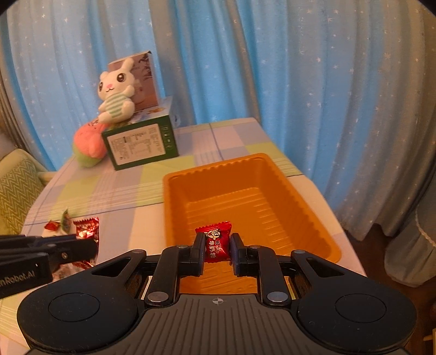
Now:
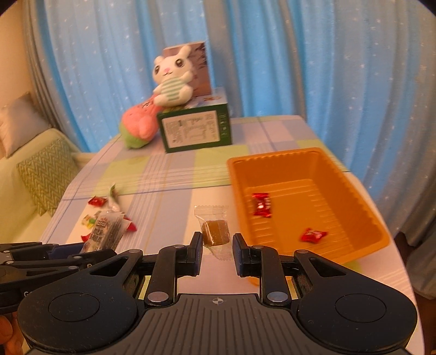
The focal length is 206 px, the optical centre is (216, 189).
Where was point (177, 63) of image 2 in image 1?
[119, 78]
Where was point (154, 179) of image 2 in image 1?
[102, 199]
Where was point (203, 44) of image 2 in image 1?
[146, 55]
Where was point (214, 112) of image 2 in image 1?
[156, 125]
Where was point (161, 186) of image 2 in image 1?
[107, 207]
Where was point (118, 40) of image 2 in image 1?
[72, 56]
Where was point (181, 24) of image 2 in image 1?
[130, 35]
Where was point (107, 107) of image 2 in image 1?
[67, 124]
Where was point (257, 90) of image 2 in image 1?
[209, 96]
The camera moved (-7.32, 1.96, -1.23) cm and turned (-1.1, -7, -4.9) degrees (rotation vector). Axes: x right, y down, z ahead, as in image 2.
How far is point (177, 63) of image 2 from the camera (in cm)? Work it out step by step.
In image 1: (119, 78)
Lens distortion: too large to triangulate
Depth by eye ≈ 49.2 cm
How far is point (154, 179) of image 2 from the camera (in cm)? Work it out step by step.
In image 1: (102, 199)
Lens distortion: too large to triangulate
Depth by eye ≈ 50.6 cm
